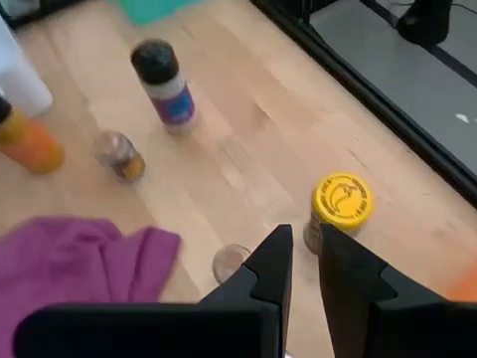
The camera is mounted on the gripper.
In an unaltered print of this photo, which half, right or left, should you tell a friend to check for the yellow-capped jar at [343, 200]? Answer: Right.
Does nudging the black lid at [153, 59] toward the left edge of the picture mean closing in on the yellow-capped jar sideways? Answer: No.
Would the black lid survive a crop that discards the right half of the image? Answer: Yes.
